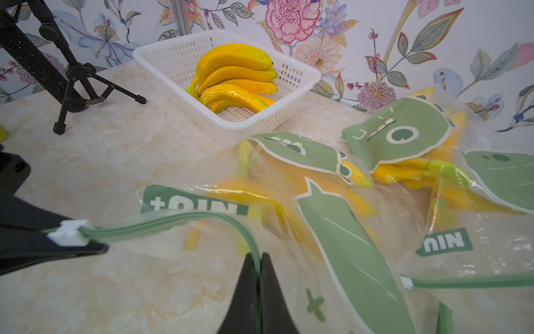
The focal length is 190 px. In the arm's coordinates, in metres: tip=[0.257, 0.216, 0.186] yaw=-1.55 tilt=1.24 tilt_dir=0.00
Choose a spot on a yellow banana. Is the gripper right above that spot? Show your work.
Yellow banana: at (242, 54)
Going straight down, the gripper lands at: (252, 317)
Error right in the picture ≈ -0.040 m
Error up in the picture ≈ 0.385 m
Picture right, in the arm's axes = (cos(yaw), sin(yaw)) = (cos(-1.55), sin(-1.55)) = (0.021, -1.000)
Picture up, in the arm's axes = (-sin(yaw), cos(yaw)) = (1.000, 0.021)
Move = error right × picture right + error up × picture up = -0.040 × (0.021, -1.000) + 0.385 × (1.000, 0.021) = (0.384, 0.048) m
Goal = tip + move = (0.257, 0.216) + (0.384, 0.048) = (0.641, 0.264) m
Distance to move = √(0.384² + 0.048²) = 0.387 m
Lined up (within 0.02 m)? 0.387 ≥ 0.02, so no
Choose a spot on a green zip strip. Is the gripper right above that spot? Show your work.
Green zip strip: at (457, 284)
Going straight down, the gripper lands at: (252, 317)
Error right in the picture ≈ 0.243 m
Error up in the picture ≈ 0.029 m
Picture right, in the arm's axes = (cos(yaw), sin(yaw)) = (cos(-1.55), sin(-1.55)) = (0.021, -1.000)
Picture up, in the arm's axes = (-sin(yaw), cos(yaw)) = (1.000, 0.021)
Move = error right × picture right + error up × picture up = 0.243 × (0.021, -1.000) + 0.029 × (1.000, 0.021) = (0.034, -0.242) m
Goal = tip + move = (0.257, 0.216) + (0.034, -0.242) = (0.291, -0.026) m
Distance to move = √(0.034² + (-0.242)²) = 0.244 m
Lined up (within 0.02 m)? 0.244 ≥ 0.02, so no
